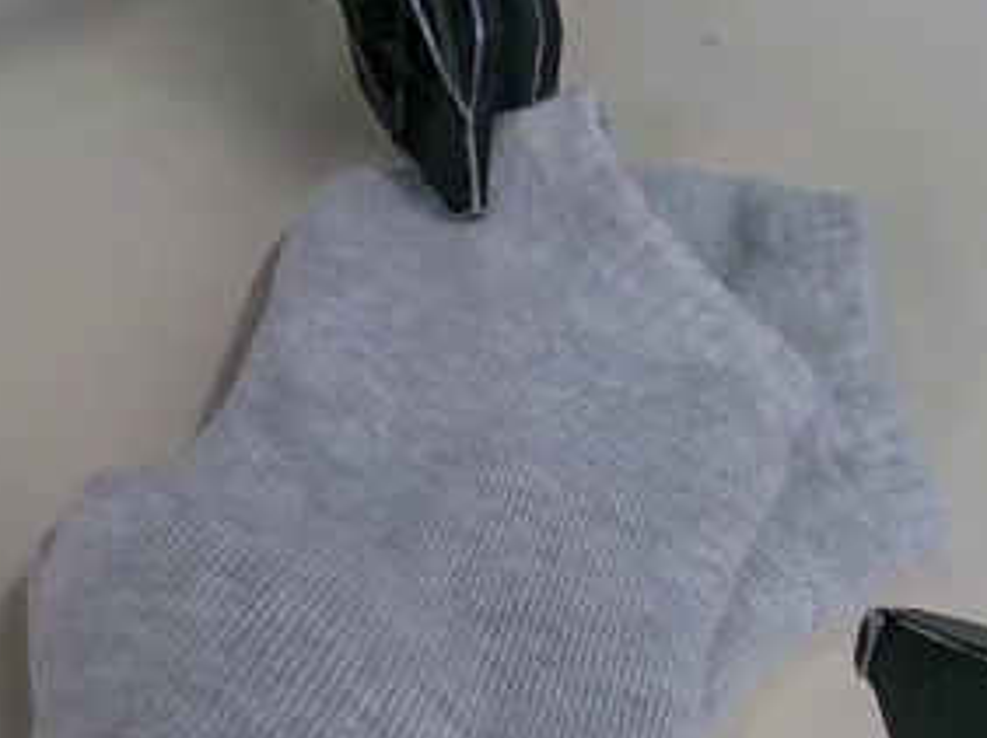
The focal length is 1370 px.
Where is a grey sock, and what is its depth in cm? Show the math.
Location: (372, 659)
Opposite edges: (72, 515), (700, 732)
Size in pixels = sqrt((700 - 72)**2 + (732 - 515)**2) = 664 px
Actual size ~ 8.3 cm
Depth = focal length * actual size / size in pixels = 1370 * 8.3 / 664 = 17.1 cm
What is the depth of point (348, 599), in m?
0.17
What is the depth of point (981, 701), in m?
0.09
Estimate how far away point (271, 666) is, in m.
0.16
